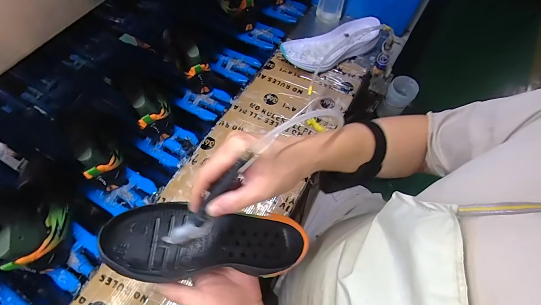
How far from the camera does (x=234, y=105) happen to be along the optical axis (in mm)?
625

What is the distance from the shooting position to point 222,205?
26.5 cm

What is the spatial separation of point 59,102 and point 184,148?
0.424 meters

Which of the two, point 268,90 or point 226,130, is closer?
point 226,130

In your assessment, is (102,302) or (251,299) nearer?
(251,299)

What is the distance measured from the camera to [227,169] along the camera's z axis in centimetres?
26.2

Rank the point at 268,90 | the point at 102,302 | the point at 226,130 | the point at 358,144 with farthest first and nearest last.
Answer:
the point at 268,90
the point at 226,130
the point at 102,302
the point at 358,144

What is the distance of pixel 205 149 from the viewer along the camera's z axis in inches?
22.39

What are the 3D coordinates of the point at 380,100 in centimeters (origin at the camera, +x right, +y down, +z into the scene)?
(32.1, -15.2, 77.4)

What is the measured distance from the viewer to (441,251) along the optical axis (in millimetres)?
216

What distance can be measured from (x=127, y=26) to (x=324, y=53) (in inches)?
26.85

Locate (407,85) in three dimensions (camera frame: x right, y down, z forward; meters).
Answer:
(0.391, -0.192, 0.756)

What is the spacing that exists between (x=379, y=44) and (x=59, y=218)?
818mm

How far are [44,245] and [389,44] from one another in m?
0.792

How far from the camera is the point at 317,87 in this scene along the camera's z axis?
655 mm

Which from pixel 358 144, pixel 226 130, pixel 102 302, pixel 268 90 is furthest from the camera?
pixel 268 90

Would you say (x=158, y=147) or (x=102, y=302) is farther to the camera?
(x=158, y=147)

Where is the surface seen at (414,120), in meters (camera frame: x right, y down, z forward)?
(0.199, -0.044, 0.367)

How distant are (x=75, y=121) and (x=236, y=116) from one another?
0.494m

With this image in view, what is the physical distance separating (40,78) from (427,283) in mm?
928

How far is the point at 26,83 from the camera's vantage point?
686mm

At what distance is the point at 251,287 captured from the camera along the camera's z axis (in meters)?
0.356

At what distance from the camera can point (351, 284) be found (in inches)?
10.50
